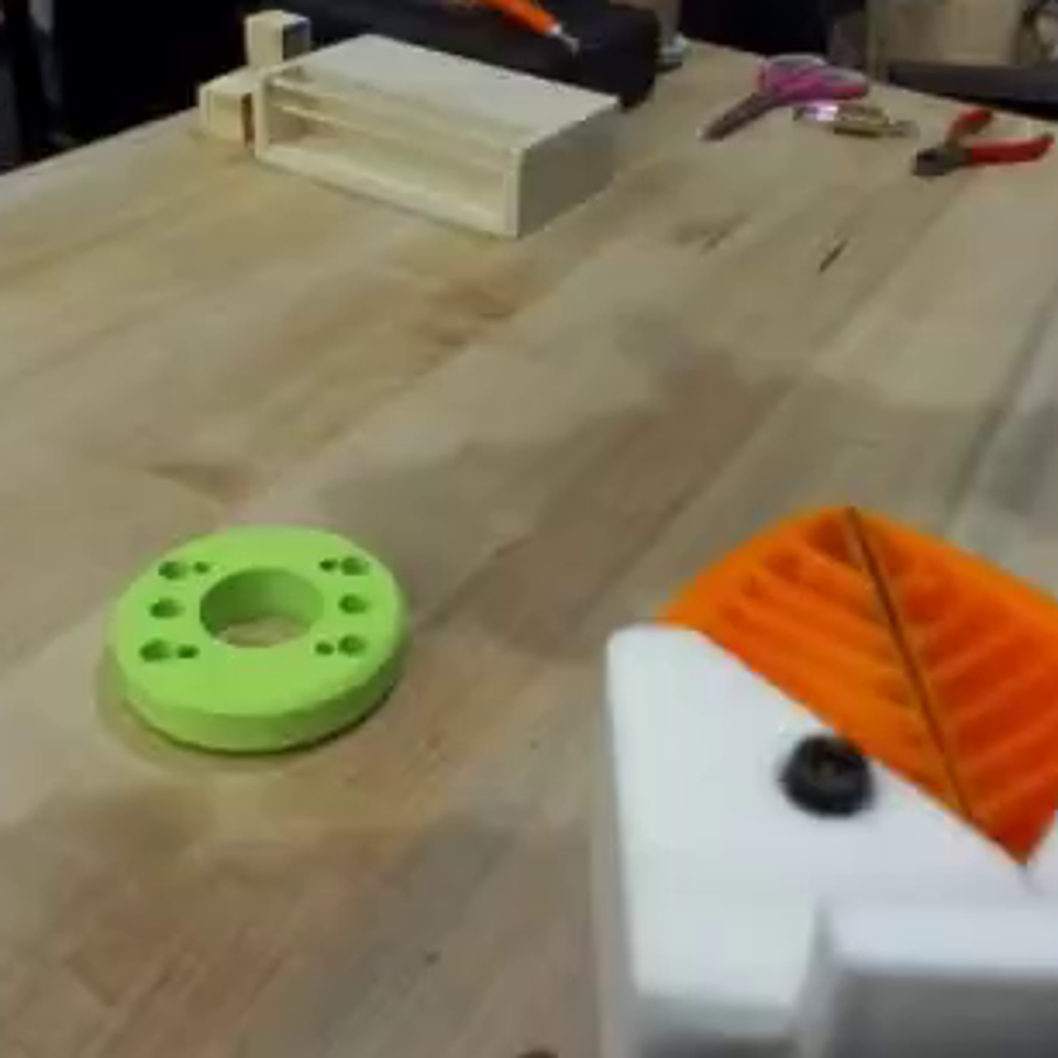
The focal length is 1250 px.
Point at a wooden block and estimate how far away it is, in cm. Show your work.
Pixel: (470, 143)
Opposite edges: (259, 88), (606, 179)
Apparent size = √((606 - 259)² + (179 - 88)²) = 359 px
Actual size ≈ 21.2 cm
Distance = focal length × actual size / apparent size = 1250 × 21.2 / 359 = 73.8 cm
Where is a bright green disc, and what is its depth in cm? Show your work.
Pixel: (256, 632)
Opposite edges: (112, 639), (401, 639)
Apparent size = 401 - 112 = 289 px
Actual size ≈ 8.5 cm
Distance = focal length × actual size / apparent size = 1250 × 8.5 / 289 = 36.8 cm
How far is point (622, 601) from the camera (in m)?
0.434
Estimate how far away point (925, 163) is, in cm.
80.9
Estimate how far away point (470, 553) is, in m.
0.452
